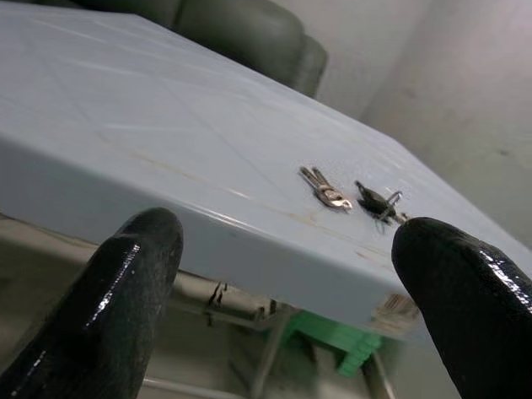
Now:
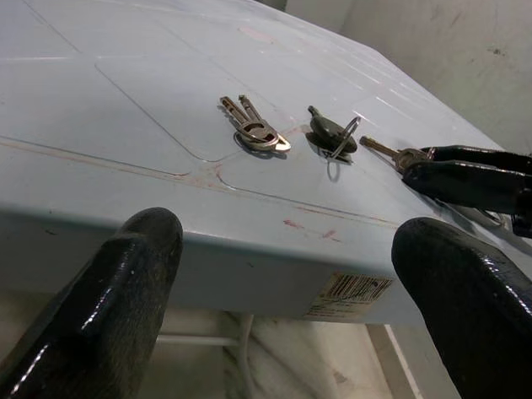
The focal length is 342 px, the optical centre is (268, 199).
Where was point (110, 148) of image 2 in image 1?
[249, 192]
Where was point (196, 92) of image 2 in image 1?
[281, 161]
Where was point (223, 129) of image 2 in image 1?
[305, 189]
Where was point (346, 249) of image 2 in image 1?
[397, 277]
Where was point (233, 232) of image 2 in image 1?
[329, 252]
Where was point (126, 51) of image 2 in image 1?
[231, 127]
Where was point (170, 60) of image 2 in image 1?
[259, 136]
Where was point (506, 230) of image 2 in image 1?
hidden
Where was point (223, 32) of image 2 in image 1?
[284, 117]
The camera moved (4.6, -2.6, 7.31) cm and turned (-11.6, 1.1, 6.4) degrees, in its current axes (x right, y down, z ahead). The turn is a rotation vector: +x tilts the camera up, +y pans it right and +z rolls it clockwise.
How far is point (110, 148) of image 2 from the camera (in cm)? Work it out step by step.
In image 1: (249, 192)
Lens distortion: small
Without the rotation = (249, 192) rotated by (11.6, -1.1, -6.4) degrees = (237, 124)
Disparity in x = 237 - 110 = 127 px
Pixels from centre = 237 - 268 = -31 px
Depth = (focal length * move right - pixels from centre * move ahead) / disparity = (342 * 4.6 - (-31) * 7.31) / 127 = (1573.2 - (-226.61)) / 127 = 1799.81 / 127 = 14.2 cm
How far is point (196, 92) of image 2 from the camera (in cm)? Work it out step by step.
In image 1: (281, 161)
Lens distortion: small
Without the rotation = (281, 161) rotated by (11.6, -1.1, -6.4) degrees = (266, 88)
Disparity in x = 266 - 196 = 70 px
Pixels from centre = 266 - 268 = -2 px
Depth = (focal length * move right - pixels from centre * move ahead) / disparity = (342 * 4.6 - (-2) * 7.31) / 70 = (1573.2 - (-14.62)) / 70 = 1587.82 / 70 = 22.7 cm
